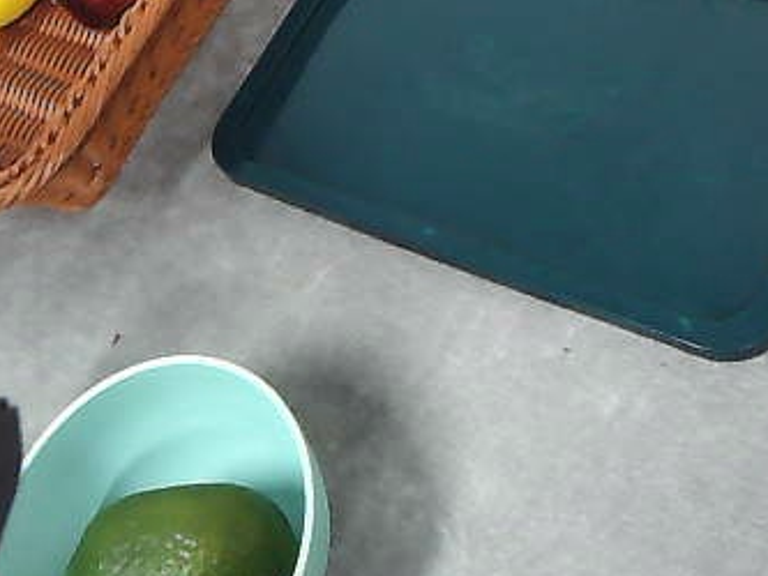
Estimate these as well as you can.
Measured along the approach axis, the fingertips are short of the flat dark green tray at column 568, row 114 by 0.305 m.
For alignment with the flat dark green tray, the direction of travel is right.
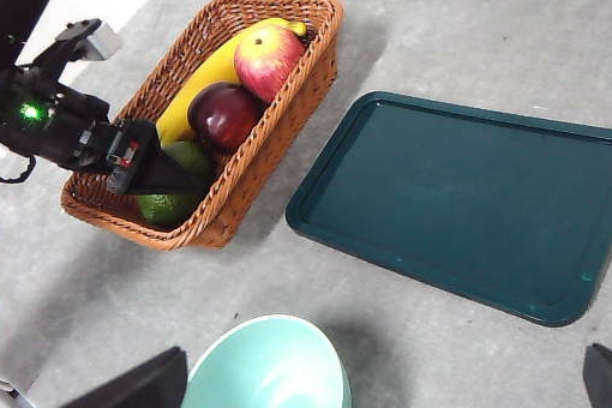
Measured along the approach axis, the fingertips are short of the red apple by 0.418 m.
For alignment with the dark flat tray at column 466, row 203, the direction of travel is right.
